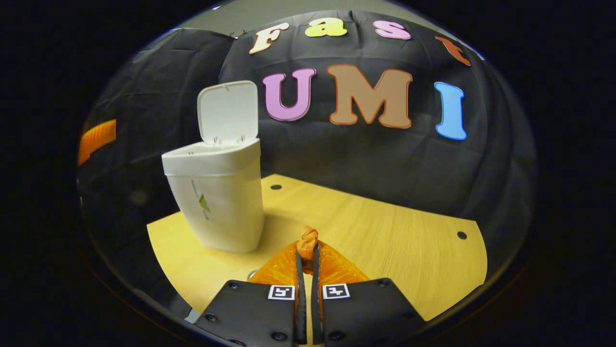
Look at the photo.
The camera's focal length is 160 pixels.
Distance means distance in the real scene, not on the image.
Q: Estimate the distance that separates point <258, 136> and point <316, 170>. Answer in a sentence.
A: Going straight from point <258, 136> to point <316, 170> covers 40.4 cm.
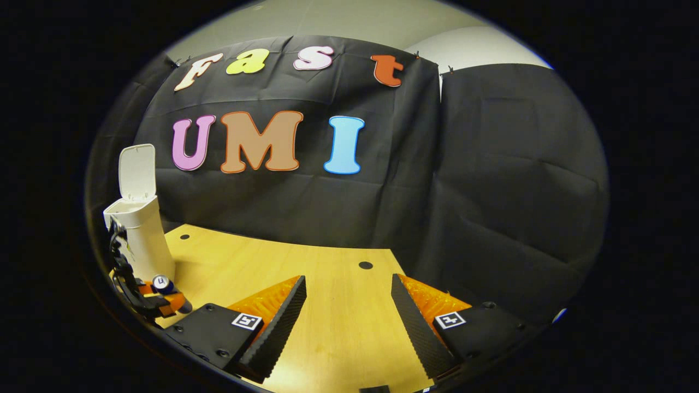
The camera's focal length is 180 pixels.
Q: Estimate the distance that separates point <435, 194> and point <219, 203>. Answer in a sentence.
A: Going straight from point <435, 194> to point <219, 203> covers 106.8 cm.
